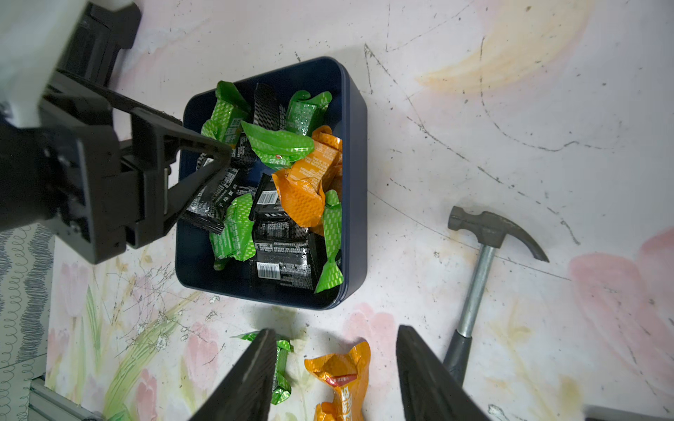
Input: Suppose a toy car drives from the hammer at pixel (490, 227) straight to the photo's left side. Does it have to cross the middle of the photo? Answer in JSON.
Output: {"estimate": "yes"}
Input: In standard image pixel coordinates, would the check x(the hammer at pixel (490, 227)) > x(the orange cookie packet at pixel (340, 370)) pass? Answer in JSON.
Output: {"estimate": "yes"}
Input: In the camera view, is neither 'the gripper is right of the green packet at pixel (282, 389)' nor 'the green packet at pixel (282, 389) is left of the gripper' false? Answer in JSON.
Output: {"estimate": "yes"}
